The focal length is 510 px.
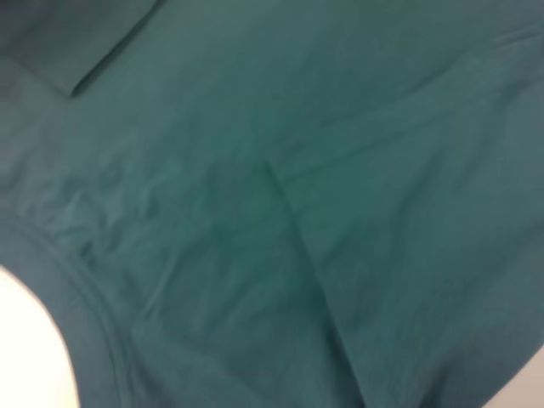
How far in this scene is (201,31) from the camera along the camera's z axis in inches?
13.78

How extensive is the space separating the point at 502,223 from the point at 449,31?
0.417 ft

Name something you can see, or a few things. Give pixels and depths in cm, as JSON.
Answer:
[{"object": "shirt", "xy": [323, 188], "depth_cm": 30.3}]

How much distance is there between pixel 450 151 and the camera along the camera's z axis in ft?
0.98

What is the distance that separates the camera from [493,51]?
1.036 ft

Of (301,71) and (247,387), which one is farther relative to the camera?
(301,71)

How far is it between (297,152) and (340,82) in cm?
5.4

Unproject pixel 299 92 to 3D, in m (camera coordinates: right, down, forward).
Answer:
(0.014, -0.072, 0.327)

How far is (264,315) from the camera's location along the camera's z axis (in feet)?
0.91

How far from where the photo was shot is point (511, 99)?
304 millimetres

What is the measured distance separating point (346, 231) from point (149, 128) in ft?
0.47

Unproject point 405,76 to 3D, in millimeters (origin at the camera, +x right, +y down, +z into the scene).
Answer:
(79, -80, 321)

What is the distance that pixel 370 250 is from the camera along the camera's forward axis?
0.28 metres

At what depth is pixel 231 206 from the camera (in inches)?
12.10

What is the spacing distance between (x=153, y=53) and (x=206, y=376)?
8.48 inches

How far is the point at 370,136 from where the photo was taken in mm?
311

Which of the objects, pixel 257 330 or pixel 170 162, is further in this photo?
pixel 170 162
